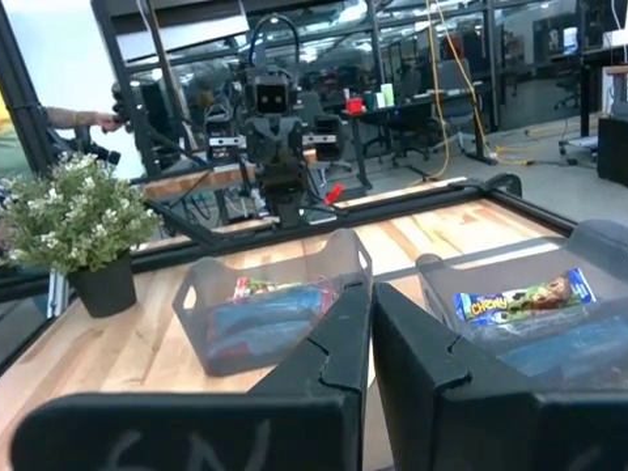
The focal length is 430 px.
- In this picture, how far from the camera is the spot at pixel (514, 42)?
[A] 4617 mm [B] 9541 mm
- [A] 4617 mm
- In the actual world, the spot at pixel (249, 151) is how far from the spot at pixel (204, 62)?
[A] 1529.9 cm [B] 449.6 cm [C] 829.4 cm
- [B] 449.6 cm
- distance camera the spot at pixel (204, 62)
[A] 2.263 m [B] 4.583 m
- [B] 4.583 m
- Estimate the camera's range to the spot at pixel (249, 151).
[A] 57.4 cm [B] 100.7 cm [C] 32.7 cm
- [A] 57.4 cm
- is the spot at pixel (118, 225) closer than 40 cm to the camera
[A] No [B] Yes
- [A] No
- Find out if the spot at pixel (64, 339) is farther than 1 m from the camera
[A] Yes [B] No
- [B] No
